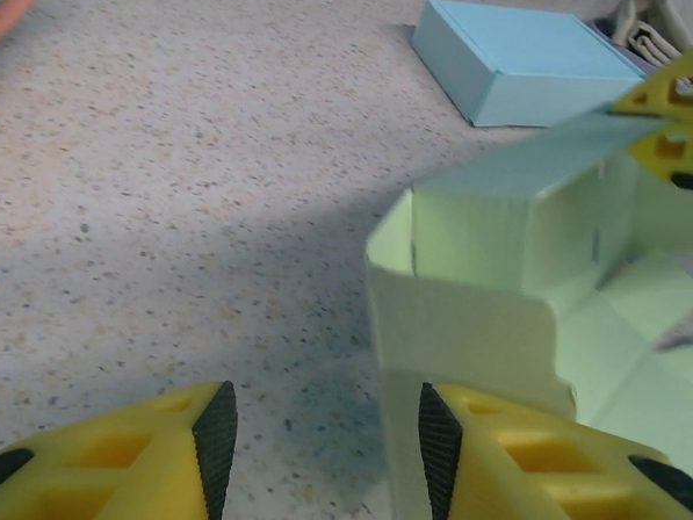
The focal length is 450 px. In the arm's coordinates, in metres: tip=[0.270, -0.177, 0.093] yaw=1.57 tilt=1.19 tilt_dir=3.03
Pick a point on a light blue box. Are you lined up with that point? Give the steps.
Light blue box: at (513, 66)
Where the gripper would land if lowered straight down: (267, 491)
Gap right in the image: about 0.140 m
Gap up in the image: about 0.257 m
Image right, in the arm's axes = (cos(yaw), sin(yaw)) = (cos(1.57), sin(1.57)) = (0.001, 1.000)
Image up, in the arm's axes = (-sin(yaw), cos(yaw)) = (-1.000, 0.001)
Move = gap right * image right + gap up * image up = 0.140 * (0.001, 1.000) + 0.257 * (-1.000, 0.001) = (-0.257, 0.140) m
Goal = tip + move = (0.270, -0.177) + (-0.257, 0.140) = (0.013, -0.037) m
Distance to move = sqrt((-0.257)^2 + 0.140^2) = 0.293 m
Lined up (within 0.02 m)? 0.293 >= 0.02, so no
